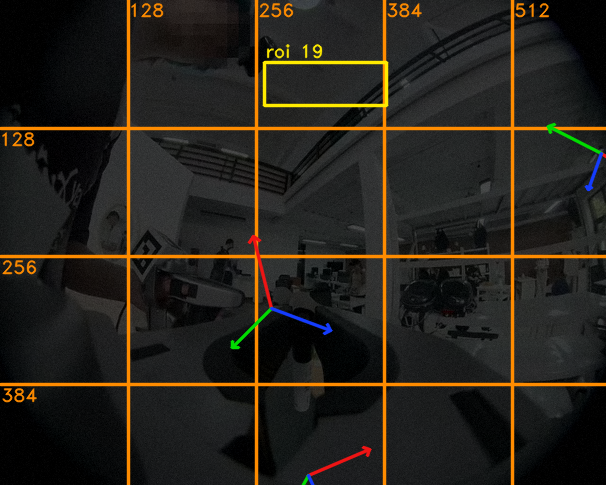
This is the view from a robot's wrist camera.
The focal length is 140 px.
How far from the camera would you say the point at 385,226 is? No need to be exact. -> 1.2m
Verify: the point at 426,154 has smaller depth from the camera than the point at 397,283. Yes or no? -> No
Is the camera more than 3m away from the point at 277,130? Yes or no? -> Yes
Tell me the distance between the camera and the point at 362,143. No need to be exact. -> 1.5m
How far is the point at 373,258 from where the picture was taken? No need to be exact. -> 1.2m
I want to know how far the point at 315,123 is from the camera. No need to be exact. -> 3.7m
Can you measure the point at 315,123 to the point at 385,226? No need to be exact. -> 4.3m
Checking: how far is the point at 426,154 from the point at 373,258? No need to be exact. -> 1.7m
